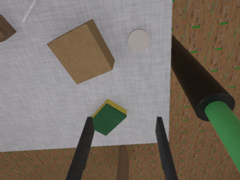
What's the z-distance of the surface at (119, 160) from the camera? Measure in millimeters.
1411 mm from the camera.

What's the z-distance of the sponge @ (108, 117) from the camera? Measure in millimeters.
373 mm from the camera.

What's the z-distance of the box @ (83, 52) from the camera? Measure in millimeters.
258 mm from the camera.

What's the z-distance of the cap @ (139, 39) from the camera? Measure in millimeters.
273 mm from the camera.

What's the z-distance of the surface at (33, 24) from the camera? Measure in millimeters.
282 mm from the camera.

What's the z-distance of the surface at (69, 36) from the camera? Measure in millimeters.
244 mm from the camera.

